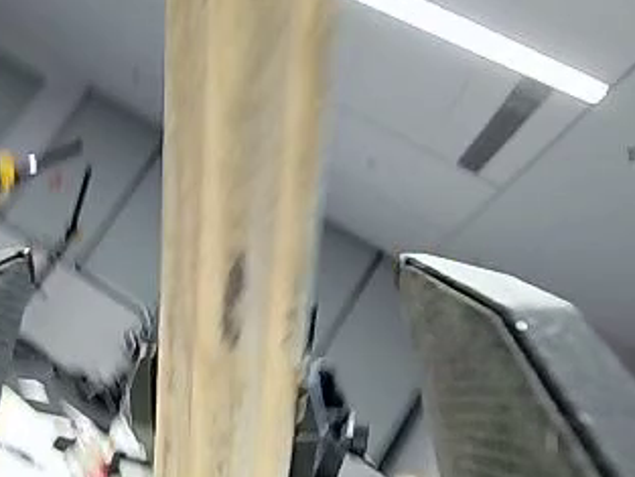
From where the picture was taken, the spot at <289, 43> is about 0.123 meters away.
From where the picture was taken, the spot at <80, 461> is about 1.093 meters away.
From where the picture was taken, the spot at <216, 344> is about 0.153 meters away.
